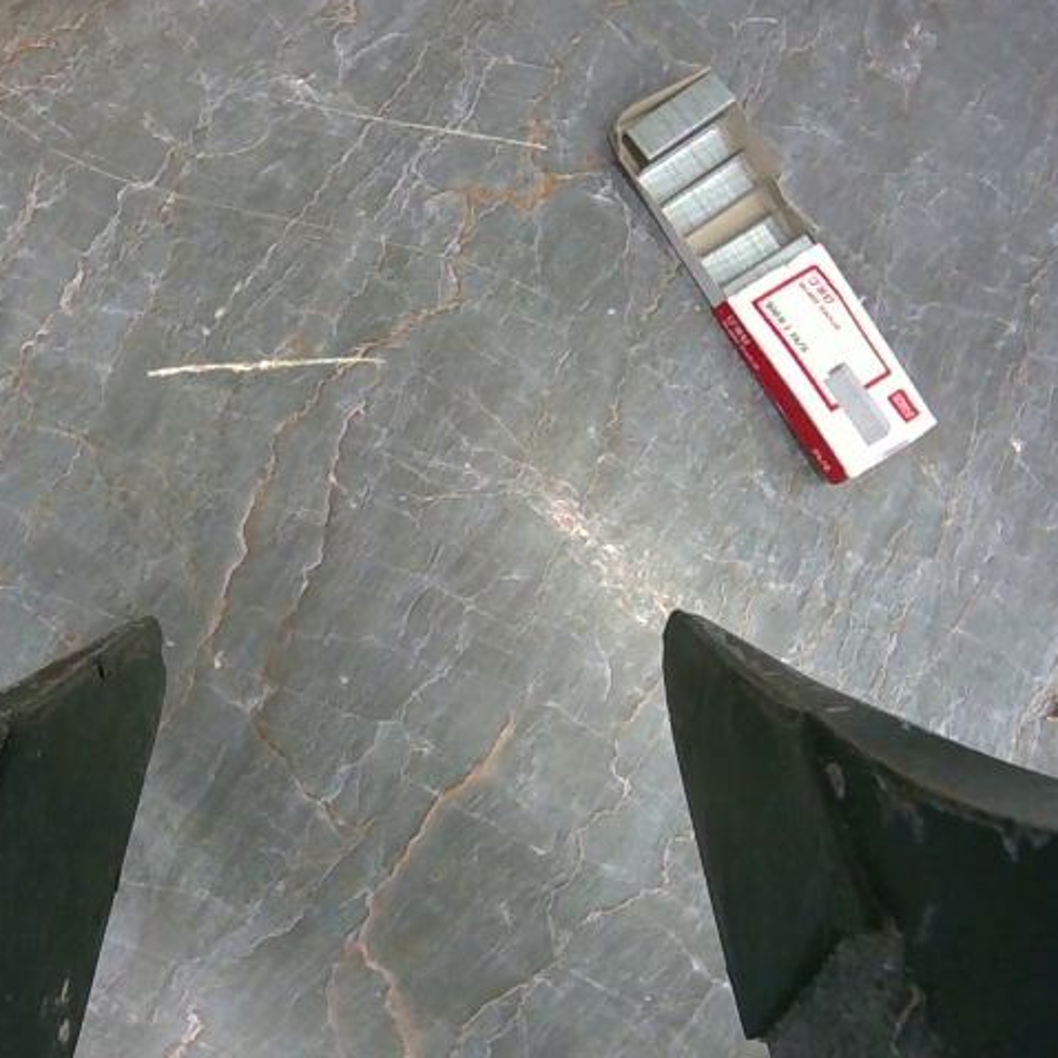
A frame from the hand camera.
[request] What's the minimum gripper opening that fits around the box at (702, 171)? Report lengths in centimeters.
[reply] For the box at (702, 171), the width is 4 cm.
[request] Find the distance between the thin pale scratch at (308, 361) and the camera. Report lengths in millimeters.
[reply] Relative to the camera, the thin pale scratch at (308, 361) sits at a depth of 264 mm.
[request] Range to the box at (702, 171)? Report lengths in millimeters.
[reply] From the viewpoint of this photo, the box at (702, 171) is 286 mm away.
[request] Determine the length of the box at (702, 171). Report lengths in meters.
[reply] The longest side of the box at (702, 171) is approximately 0.14 m.
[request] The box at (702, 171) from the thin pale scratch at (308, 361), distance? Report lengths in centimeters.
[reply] A straight line from the box at (702, 171) to the thin pale scratch at (308, 361) would be 15 cm long.
